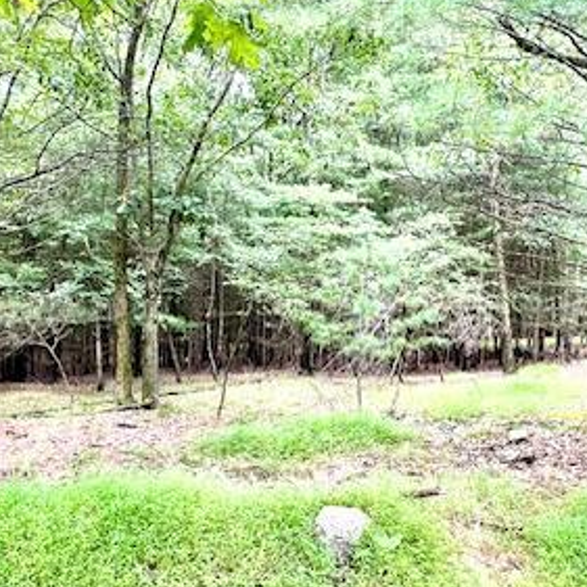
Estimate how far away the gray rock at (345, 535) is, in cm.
304.7
